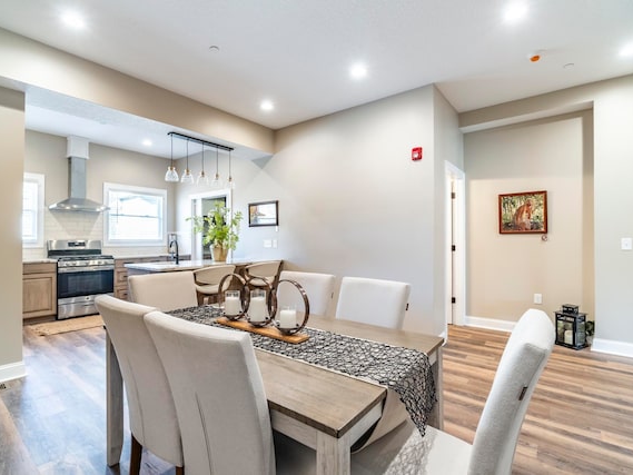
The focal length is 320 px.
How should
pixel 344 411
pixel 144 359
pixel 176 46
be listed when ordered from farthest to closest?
pixel 176 46 → pixel 144 359 → pixel 344 411

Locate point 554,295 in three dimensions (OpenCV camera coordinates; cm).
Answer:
(279, 68, 379)

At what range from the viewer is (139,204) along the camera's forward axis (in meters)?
6.34

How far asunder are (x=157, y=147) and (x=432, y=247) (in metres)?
5.12

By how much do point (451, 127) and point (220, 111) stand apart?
2.85m

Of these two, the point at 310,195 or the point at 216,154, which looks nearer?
the point at 310,195

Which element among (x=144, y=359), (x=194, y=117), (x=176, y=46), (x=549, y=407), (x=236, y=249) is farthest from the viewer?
(x=236, y=249)

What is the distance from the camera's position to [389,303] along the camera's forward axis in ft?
6.25

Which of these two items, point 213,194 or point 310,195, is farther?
point 213,194

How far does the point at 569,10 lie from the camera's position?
230 centimetres

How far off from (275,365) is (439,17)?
261 cm

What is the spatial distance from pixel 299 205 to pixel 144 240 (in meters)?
3.76

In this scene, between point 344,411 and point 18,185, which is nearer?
point 344,411

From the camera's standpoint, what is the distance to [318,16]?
2.35 meters

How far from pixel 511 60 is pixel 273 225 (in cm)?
336

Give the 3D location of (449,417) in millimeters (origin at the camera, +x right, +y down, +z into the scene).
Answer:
(887, 1199, 2144)

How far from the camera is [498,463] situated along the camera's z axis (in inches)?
33.1

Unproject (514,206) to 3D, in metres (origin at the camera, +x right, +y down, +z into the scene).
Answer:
(2.48, -0.39, 4.04)

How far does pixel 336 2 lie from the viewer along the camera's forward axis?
2.22 m

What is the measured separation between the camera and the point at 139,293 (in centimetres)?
211

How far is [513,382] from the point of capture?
0.81 metres

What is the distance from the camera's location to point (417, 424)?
106 centimetres

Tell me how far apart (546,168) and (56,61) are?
201 inches
